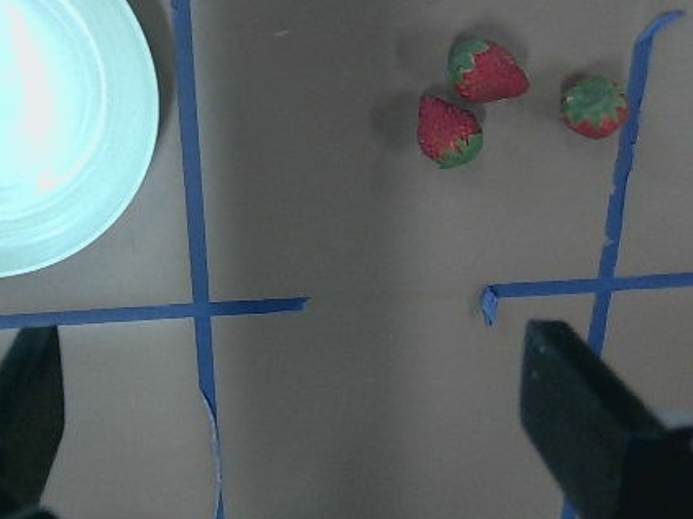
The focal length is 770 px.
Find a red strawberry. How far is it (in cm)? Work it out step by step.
Location: (486, 73)
Opposite edges: (449, 70), (523, 70)
Apparent size = 523 - 449 = 74 px
Actual size: about 3.5 cm
Depth = focal length * actual size / apparent size = 770 * 3.5 / 74 = 36.4 cm
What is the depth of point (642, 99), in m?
0.412
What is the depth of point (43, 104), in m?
0.399
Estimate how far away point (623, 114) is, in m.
0.384
